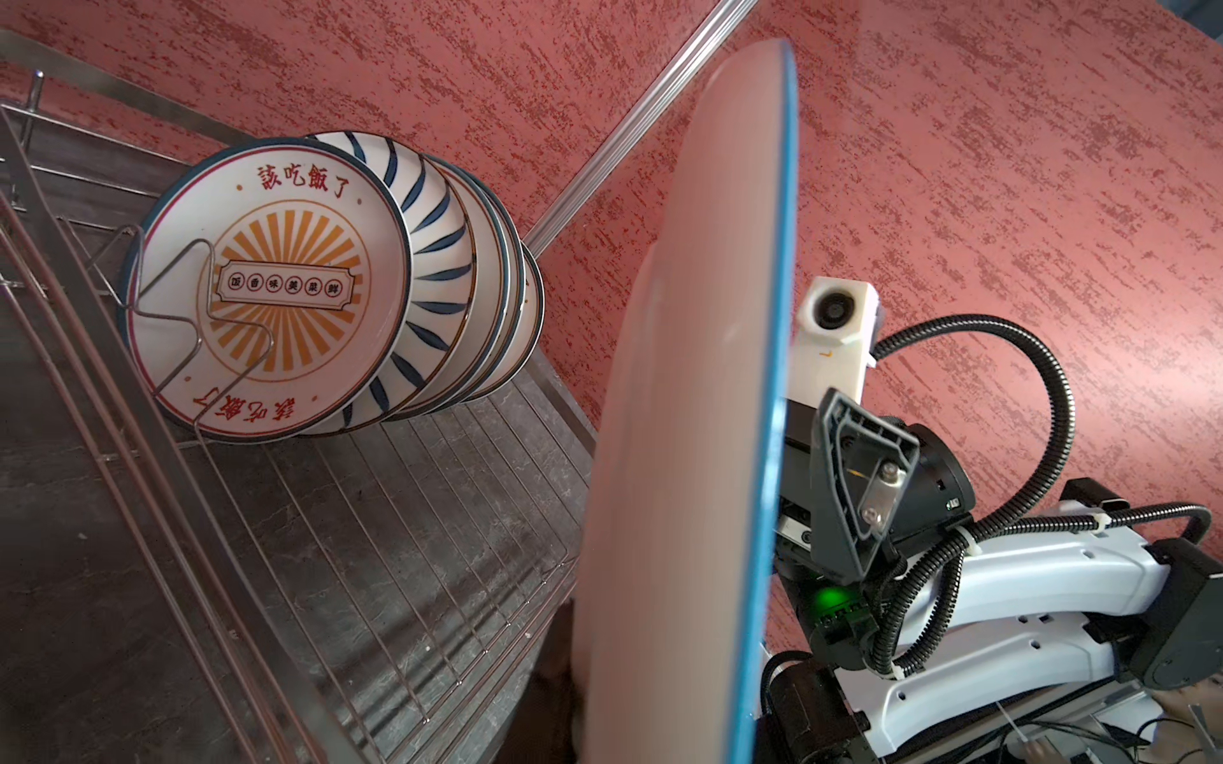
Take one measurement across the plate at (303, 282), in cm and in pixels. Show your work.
True size ~ 17.7 cm
Opposite edges: (191, 169), (343, 405)
Size in the image = sqrt((343 - 191)**2 + (405 - 169)**2) = 281 px
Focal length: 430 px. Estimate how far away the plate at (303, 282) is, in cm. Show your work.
Distance from the camera = focal length * true size / size in the image = 430 * 17.7 / 281 = 27.1 cm
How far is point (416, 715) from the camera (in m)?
0.065
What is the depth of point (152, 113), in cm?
27.2
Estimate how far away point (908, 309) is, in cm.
65.4
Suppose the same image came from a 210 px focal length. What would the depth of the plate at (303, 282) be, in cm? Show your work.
Distance from the camera = focal length * true size / size in the image = 210 * 17.7 / 281 = 13.2 cm
